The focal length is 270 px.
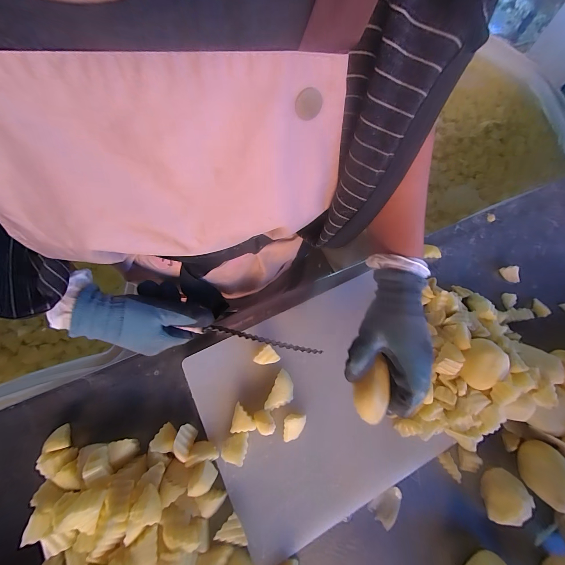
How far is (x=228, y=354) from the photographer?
368 mm

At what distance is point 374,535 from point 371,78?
45.1cm

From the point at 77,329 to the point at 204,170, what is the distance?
216 mm

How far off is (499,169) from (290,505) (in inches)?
38.72

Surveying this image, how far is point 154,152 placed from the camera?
0.15 metres

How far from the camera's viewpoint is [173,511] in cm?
29.6

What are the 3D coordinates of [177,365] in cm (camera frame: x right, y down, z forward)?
(-14.5, 11.4, 37.0)

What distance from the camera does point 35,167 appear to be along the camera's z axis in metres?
0.15

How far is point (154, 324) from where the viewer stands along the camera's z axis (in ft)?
0.92

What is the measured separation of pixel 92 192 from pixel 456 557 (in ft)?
1.71

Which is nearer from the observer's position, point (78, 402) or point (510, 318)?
point (78, 402)

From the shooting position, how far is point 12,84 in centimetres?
12.4

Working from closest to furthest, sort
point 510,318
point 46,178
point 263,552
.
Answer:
point 46,178
point 263,552
point 510,318

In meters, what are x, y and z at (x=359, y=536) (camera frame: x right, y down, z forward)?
(0.092, 0.300, 0.318)

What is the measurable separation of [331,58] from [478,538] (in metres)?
0.52

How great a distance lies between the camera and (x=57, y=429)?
33.5 cm

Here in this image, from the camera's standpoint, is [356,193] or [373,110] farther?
[356,193]

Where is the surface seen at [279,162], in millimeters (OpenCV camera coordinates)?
(-2, -75, 168)

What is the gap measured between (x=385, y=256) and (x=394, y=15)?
0.624ft

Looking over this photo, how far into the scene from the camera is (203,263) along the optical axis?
1.010 ft

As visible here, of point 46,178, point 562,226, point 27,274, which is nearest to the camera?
point 46,178

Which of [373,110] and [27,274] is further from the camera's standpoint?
[27,274]

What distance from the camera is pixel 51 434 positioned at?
1.090 feet
